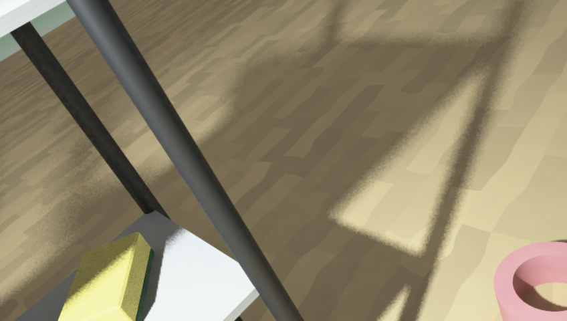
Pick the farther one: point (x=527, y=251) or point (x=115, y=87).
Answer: point (x=115, y=87)
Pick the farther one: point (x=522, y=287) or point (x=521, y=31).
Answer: point (x=521, y=31)
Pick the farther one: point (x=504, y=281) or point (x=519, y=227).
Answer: point (x=519, y=227)
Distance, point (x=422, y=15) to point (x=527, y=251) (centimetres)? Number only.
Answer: 92.9
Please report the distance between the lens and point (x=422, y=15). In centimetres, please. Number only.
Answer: 136.0
